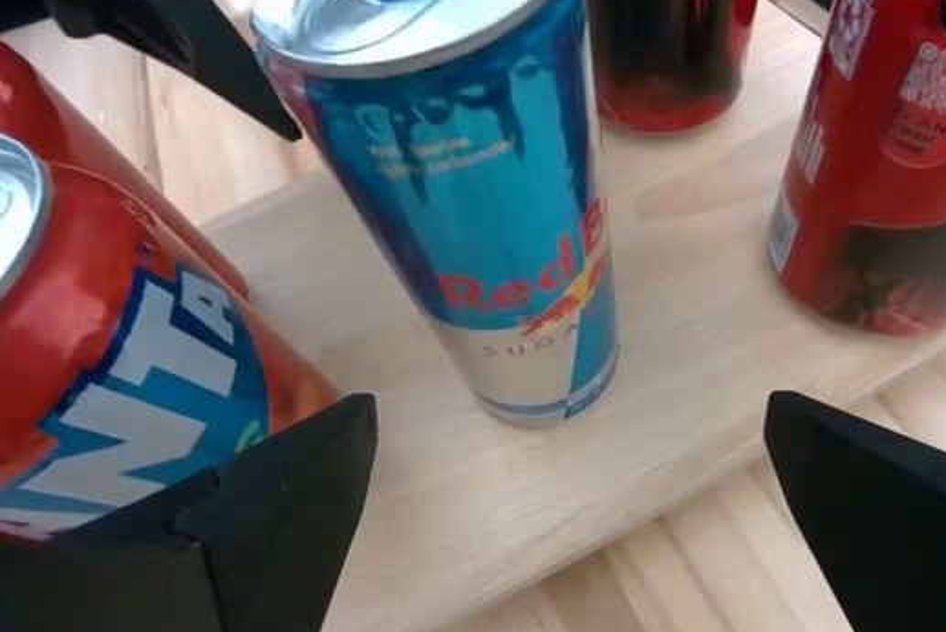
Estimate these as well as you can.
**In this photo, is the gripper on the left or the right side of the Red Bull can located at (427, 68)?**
Right

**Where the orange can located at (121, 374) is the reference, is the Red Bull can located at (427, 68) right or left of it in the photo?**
Right

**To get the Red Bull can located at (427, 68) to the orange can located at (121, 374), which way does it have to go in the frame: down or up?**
Down

